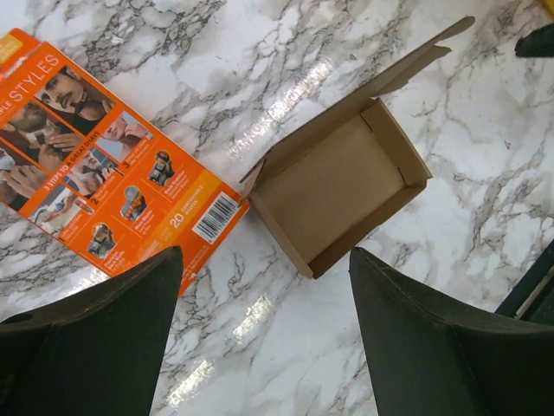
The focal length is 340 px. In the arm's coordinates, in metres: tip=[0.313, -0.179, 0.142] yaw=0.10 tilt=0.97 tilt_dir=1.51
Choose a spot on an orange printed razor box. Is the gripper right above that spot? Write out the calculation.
Orange printed razor box: at (91, 172)
Spot straight below the gripper: (235, 247)
Error right in the picture ≈ -0.100 m
Error up in the picture ≈ 0.051 m
Picture right, in the arm's axes = (cos(yaw), sin(yaw)) = (cos(0.10), sin(0.10)) = (0.995, 0.100)
Picture up, in the arm's axes = (-sin(yaw), cos(yaw)) = (-0.100, 0.995)
Move = error right · picture right + error up · picture up = -0.100 · (0.995, 0.100) + 0.051 · (-0.100, 0.995) = (-0.105, 0.041) m
Goal = tip + move = (0.313, -0.179) + (-0.105, 0.041) = (0.208, -0.138) m
Length of the move = √((-0.105)² + 0.041²) = 0.113 m
Lined up (within 0.02 m)? 0.113 ≥ 0.02, so no
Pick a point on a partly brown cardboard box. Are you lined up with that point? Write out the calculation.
Partly brown cardboard box: at (335, 178)
Spot straight below the gripper: (235, 247)
Error right in the picture ≈ 0.084 m
Error up in the picture ≈ 0.059 m
Picture right, in the arm's axes = (cos(yaw), sin(yaw)) = (cos(0.10), sin(0.10)) = (0.995, 0.100)
Picture up, in the arm's axes = (-sin(yaw), cos(yaw)) = (-0.100, 0.995)
Move = error right · picture right + error up · picture up = 0.084 · (0.995, 0.100) + 0.059 · (-0.100, 0.995) = (0.078, 0.067) m
Goal = tip + move = (0.313, -0.179) + (0.078, 0.067) = (0.391, -0.112) m
Length of the move = √(0.078² + 0.067²) = 0.103 m
Lined up (within 0.02 m)? 0.103 ≥ 0.02, so no
